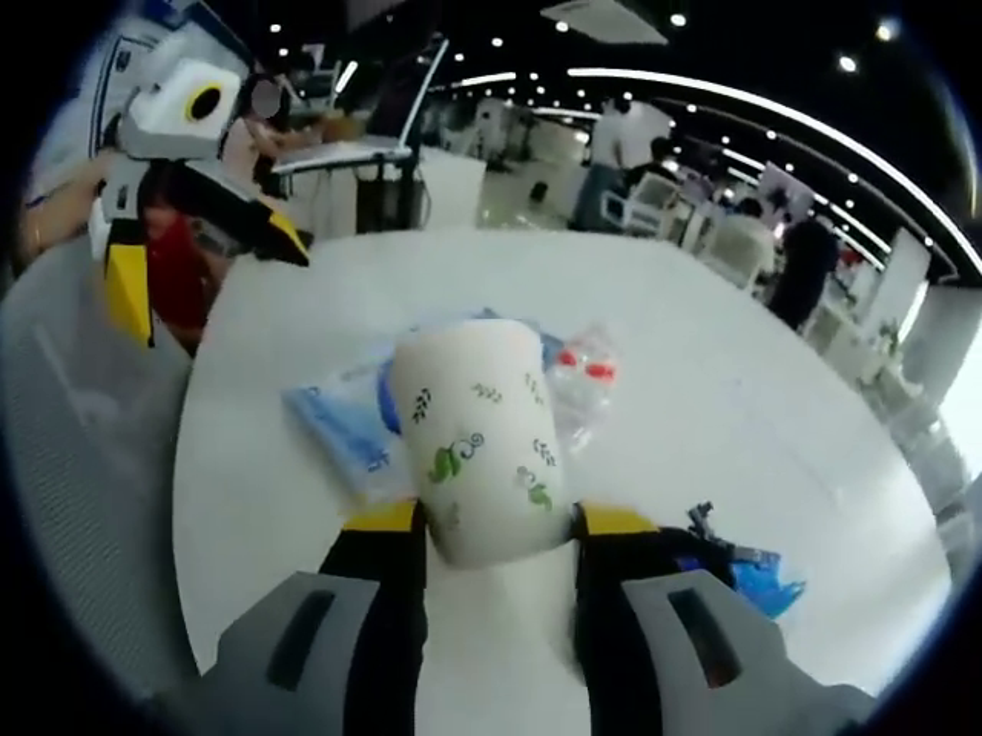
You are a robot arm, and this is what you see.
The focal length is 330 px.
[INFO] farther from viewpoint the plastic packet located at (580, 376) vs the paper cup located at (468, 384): the plastic packet
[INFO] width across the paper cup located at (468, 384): 4.9 centimetres
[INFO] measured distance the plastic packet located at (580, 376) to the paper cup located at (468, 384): 13.3 centimetres
